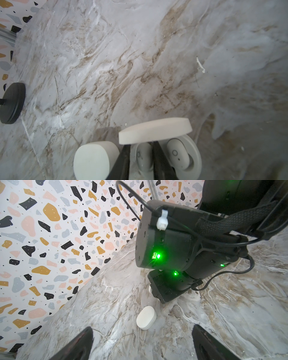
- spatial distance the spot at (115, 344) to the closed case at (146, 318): 11.6 centimeters
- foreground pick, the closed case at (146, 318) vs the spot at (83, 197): the closed case at (146, 318)
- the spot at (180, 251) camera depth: 10.4 centimeters
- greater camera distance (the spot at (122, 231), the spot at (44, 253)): the spot at (122, 231)
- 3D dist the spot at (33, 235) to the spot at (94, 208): 30.1 centimeters
